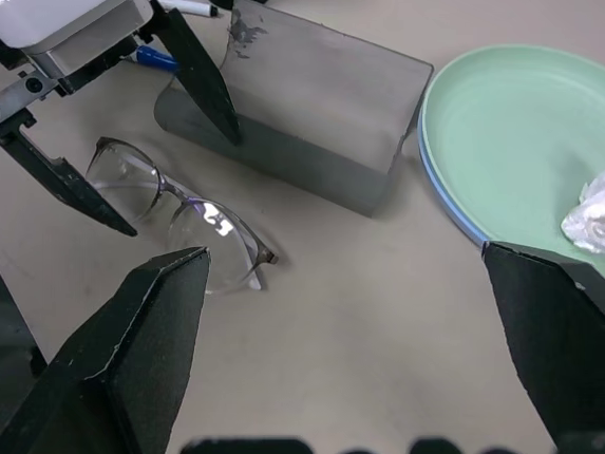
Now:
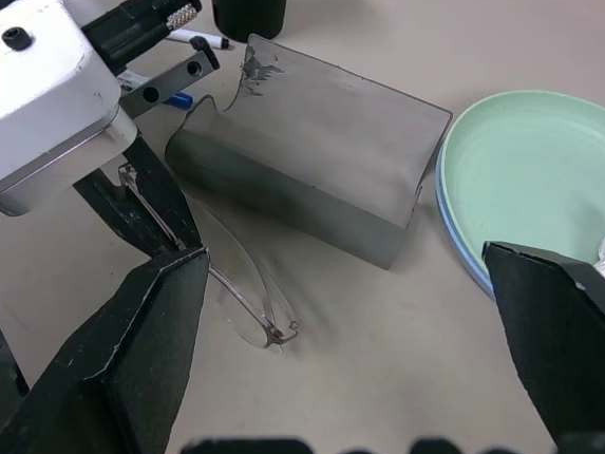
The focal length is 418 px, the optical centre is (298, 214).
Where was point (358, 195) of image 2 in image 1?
[341, 147]
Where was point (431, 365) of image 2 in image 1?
[413, 306]
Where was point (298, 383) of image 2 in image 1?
[284, 323]
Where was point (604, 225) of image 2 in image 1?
[586, 172]
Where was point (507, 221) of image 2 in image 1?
[490, 171]
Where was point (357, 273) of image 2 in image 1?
[342, 222]
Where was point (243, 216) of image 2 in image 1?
[231, 169]
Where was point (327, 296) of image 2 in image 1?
[313, 243]
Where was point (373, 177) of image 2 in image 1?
[356, 130]
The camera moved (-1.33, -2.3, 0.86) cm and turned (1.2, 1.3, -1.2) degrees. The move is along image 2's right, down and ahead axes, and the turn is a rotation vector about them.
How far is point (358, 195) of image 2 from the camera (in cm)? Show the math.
In image 1: (341, 147)
Lens distortion: small
With the camera's turn undone = (341, 147) rotated by (-1.2, -1.3, 1.2) degrees = (333, 157)
Parallax in y = 157 - 195 = -38 px
Pixels from centre = 157 - 214 = -57 px
Depth = (focal length * move down - pixels from centre * move ahead) / parallax = (418 * (-2.3) - (-57) * 0.86) / (-38) = (-961.4 - (-49.02)) / (-38) = -912.38 / (-38) = 24.0 cm
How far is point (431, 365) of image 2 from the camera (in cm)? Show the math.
In image 1: (413, 306)
Lens distortion: small
With the camera's turn undone = (413, 306) rotated by (-1.2, -1.3, 1.2) degrees = (401, 317)
Parallax in y = 317 - 365 = -48 px
Pixels from centre = 317 - 214 = 103 px
Depth = (focal length * move down - pixels from centre * move ahead) / parallax = (418 * (-2.3) - 103 * 0.86) / (-48) = (-961.4 - 88.58) / (-48) = -1049.98 / (-48) = 21.9 cm
